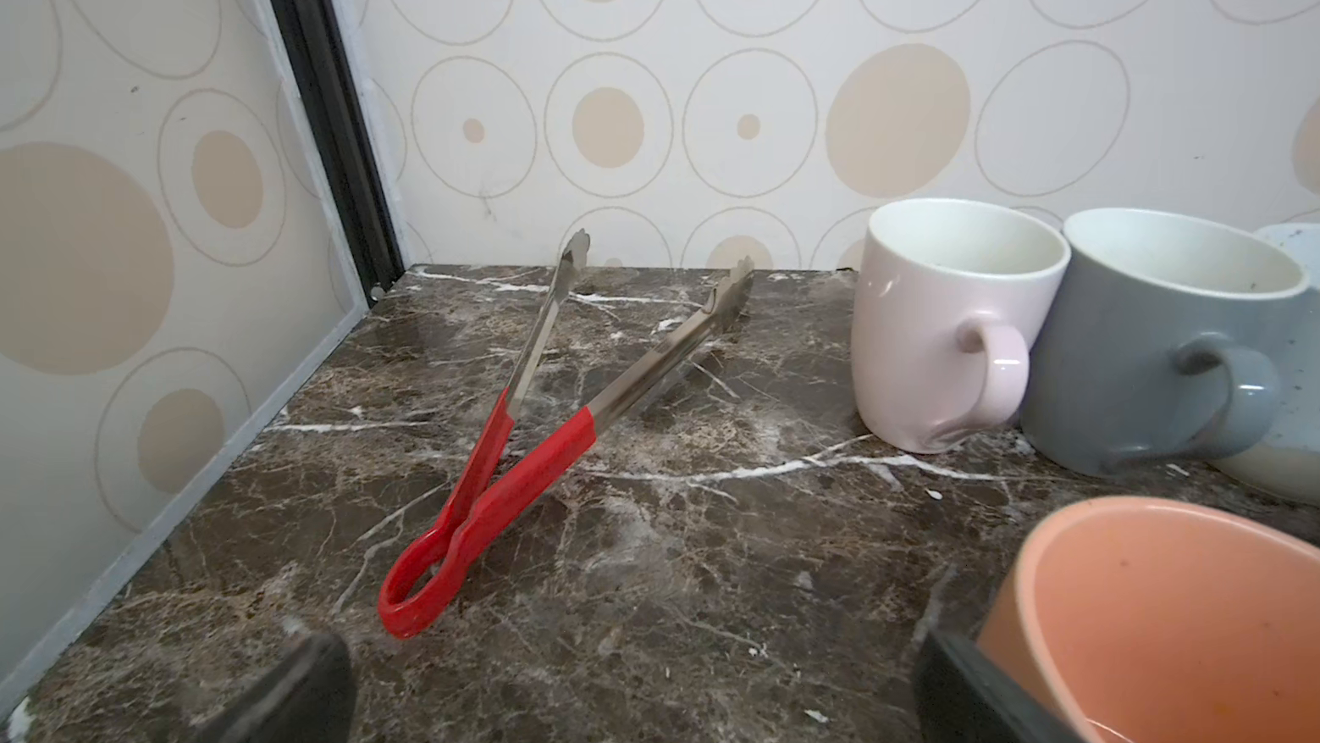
Taking the pinkish-white mug at 928,308 as reference, the peach mug at 1256,675 appears on the right side in the photo.
Answer: to be horizontally centred in the photo, the handle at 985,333 moves left.
toward the peach mug at 1256,675, the camera-relative depth direction for the pinkish-white mug at 928,308: closer
